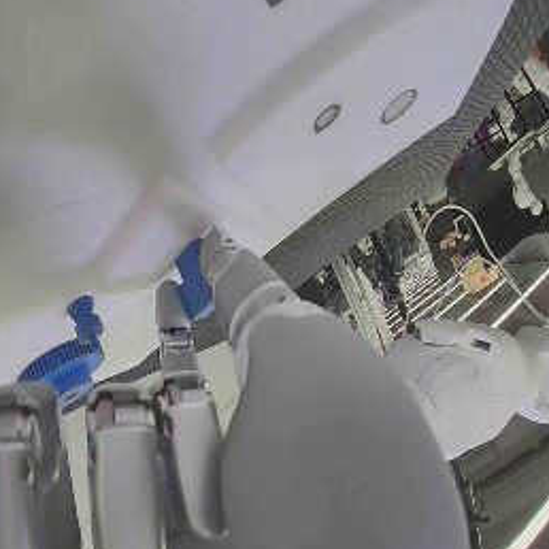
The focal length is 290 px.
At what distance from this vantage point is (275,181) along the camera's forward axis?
0.476 feet

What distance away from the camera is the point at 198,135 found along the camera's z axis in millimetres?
91

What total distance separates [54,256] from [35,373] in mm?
87

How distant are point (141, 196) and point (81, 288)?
5.1cm

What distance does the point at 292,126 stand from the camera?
0.364 feet

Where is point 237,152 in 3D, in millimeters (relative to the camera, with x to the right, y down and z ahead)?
(-13, -37, 107)

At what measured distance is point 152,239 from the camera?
0.12 meters

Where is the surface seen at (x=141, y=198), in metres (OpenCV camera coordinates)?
(-0.047, -0.023, 0.097)

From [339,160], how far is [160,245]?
0.11 meters

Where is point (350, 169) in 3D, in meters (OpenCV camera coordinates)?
(0.050, -0.057, 0.188)

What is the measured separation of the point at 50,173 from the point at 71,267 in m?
0.05

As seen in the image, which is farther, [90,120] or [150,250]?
[150,250]

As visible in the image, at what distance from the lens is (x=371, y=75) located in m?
0.11

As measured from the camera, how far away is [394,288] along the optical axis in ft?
2.37

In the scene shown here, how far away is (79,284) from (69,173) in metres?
0.06

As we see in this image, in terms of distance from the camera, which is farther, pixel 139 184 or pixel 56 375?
pixel 56 375

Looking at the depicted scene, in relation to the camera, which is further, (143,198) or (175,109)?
(143,198)

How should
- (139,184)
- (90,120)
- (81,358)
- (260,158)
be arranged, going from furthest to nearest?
(81,358) > (260,158) > (139,184) > (90,120)

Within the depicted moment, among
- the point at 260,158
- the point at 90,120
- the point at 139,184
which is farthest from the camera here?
the point at 260,158

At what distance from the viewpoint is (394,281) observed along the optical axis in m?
0.72

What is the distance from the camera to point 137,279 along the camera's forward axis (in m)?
0.14

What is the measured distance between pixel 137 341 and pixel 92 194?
0.19 meters

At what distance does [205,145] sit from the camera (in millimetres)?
96
